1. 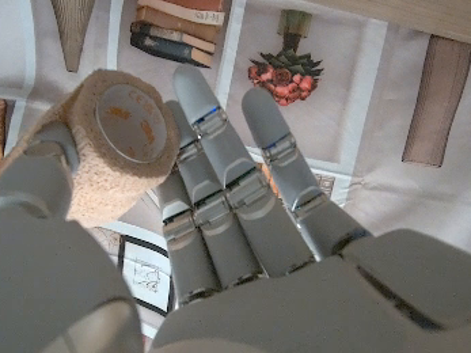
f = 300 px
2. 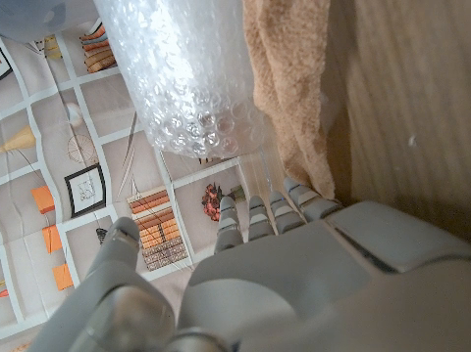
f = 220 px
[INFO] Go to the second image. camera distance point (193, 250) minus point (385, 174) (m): 0.470
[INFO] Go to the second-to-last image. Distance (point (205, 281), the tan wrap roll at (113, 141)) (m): 0.058
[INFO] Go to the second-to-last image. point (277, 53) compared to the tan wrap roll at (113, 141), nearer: tan wrap roll at (113, 141)
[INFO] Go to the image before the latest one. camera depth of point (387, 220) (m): 0.437
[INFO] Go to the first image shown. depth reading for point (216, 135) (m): 0.122
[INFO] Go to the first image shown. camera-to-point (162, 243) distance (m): 0.456
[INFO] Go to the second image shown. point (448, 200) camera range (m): 0.074
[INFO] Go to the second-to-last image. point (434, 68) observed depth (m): 0.437
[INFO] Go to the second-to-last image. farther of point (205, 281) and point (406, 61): point (406, 61)
